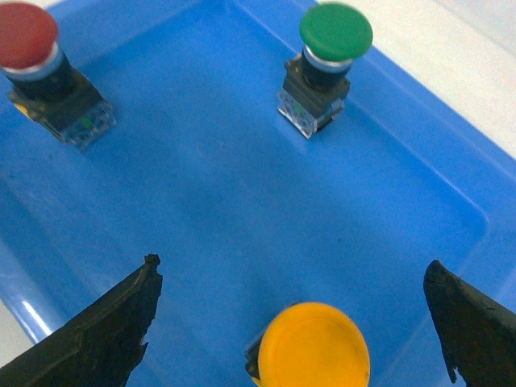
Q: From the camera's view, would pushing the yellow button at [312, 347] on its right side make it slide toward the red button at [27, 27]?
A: yes
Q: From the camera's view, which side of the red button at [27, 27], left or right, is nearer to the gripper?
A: right
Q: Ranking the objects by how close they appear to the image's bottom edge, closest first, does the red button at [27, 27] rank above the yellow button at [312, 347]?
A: no
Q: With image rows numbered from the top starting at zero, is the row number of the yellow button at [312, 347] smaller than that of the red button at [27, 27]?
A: no
